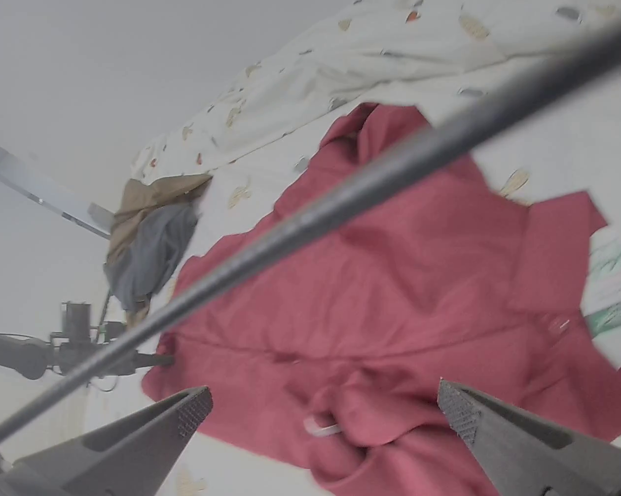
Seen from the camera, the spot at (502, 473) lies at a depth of four centimetres.
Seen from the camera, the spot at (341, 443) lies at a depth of seventeen centimetres.
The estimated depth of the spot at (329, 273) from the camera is twenty-eight centimetres.
